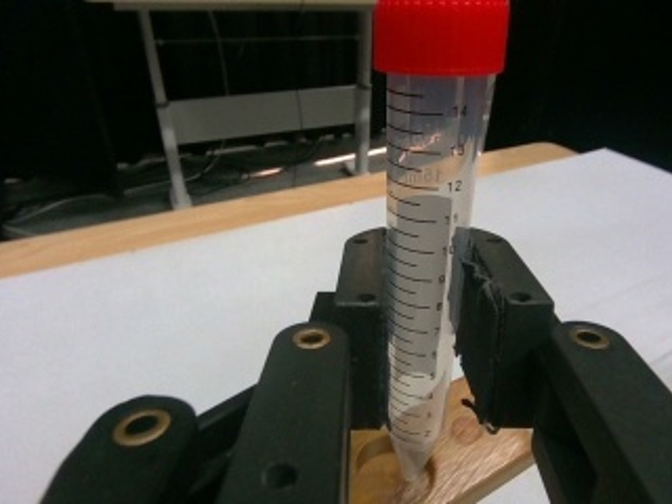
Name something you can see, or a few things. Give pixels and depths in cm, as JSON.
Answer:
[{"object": "wooden rack", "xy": [460, 463], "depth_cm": 13.1}, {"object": "red cap", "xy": [442, 38], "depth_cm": 6.1}]

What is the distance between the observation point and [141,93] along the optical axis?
1956 millimetres

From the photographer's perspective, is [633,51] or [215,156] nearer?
[633,51]

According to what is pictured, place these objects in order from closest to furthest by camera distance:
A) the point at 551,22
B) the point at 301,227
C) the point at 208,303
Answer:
the point at 208,303 < the point at 301,227 < the point at 551,22

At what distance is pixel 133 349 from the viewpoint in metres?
0.29

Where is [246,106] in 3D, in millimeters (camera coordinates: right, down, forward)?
(-326, -540, 1727)

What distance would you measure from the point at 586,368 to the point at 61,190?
2129mm

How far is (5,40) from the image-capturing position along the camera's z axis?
145.3 cm

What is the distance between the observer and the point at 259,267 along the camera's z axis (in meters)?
0.36

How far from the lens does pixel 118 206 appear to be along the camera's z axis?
1781 millimetres

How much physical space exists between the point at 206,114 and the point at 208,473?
174.6cm

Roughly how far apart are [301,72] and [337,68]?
0.641 feet

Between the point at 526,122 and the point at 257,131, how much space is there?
98.7 centimetres

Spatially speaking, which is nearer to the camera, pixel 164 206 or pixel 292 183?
pixel 164 206

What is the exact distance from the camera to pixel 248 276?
0.36 metres

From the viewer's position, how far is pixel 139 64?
1.93 m

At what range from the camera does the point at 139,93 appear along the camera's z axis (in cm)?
195.4

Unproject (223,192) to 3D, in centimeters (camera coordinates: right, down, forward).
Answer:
(-44.3, -23.9, 187.1)
